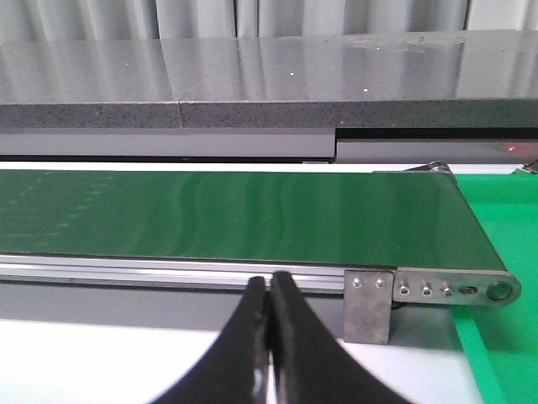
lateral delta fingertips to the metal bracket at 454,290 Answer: right by 120 mm
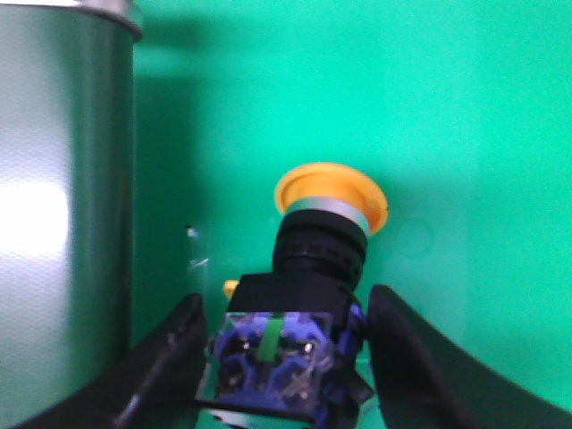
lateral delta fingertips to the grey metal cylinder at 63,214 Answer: left by 53 mm
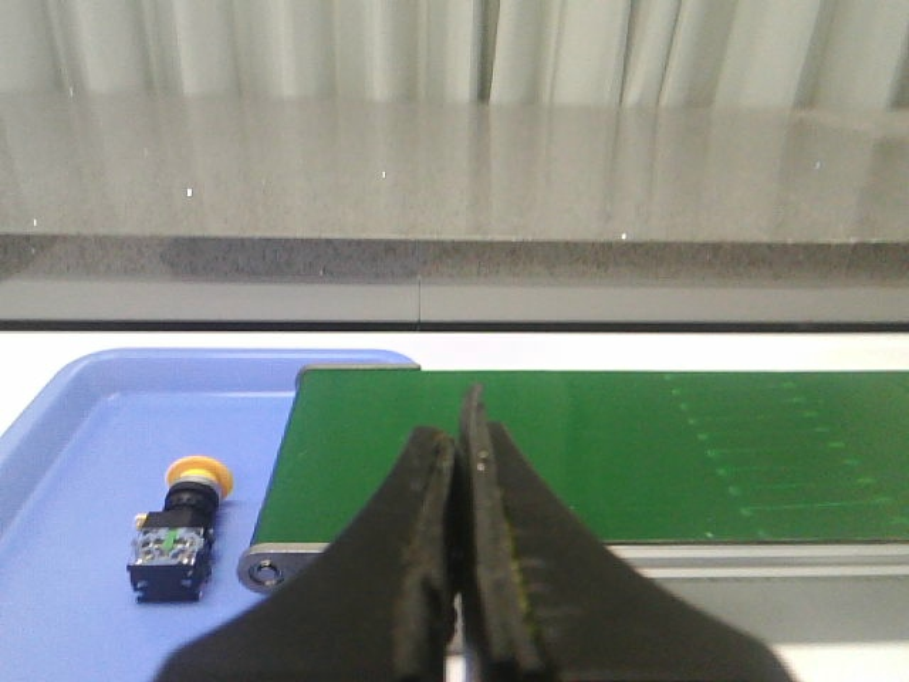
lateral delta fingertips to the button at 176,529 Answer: left by 143 mm
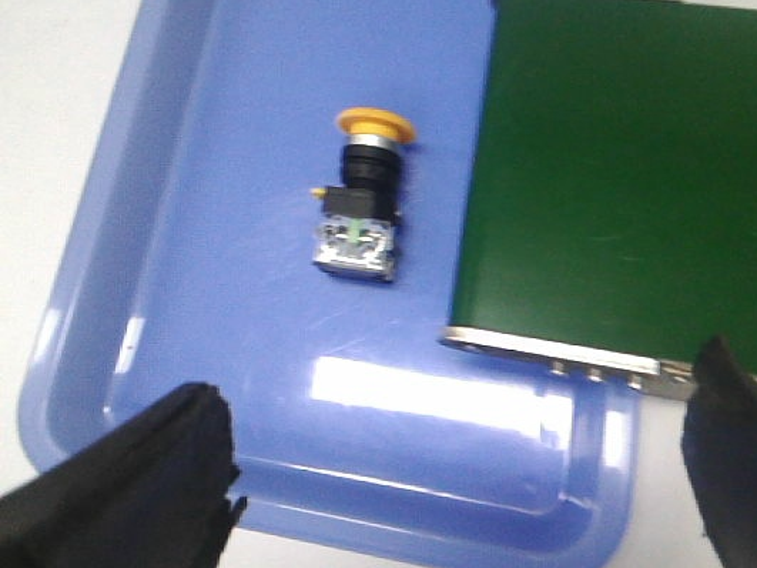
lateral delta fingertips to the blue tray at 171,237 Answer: left by 137 mm
